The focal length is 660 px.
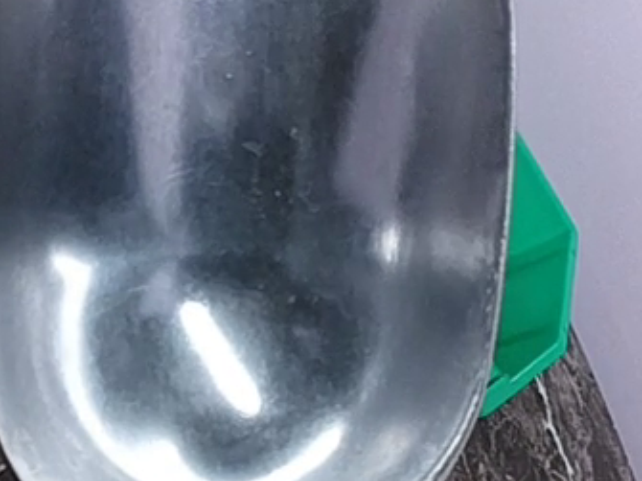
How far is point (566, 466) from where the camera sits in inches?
19.53

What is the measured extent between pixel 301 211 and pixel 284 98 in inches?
0.64

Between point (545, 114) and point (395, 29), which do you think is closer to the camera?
point (395, 29)

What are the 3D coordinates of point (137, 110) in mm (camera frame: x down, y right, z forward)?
(-19, -25, 89)

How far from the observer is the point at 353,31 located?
0.090 metres

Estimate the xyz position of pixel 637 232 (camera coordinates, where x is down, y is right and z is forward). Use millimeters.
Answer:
(-15, 307, 591)

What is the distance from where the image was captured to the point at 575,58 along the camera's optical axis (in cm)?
57.6

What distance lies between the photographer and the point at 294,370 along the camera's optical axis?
0.296 feet

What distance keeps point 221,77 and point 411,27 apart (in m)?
0.027

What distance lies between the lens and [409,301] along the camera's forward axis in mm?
90

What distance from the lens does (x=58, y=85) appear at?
0.085 m

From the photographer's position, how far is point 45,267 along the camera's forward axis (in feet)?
0.272

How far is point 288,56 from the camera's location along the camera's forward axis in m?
0.091

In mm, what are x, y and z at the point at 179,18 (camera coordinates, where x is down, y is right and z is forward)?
(-32, -19, 89)

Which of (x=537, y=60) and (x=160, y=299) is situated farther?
(x=537, y=60)

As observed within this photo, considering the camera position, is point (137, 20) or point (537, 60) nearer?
point (137, 20)

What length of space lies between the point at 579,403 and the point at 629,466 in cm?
13.6

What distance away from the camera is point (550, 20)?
576 mm

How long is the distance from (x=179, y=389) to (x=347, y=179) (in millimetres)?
38

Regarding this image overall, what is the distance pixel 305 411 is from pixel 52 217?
4.4 cm

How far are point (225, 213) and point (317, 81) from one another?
0.075ft
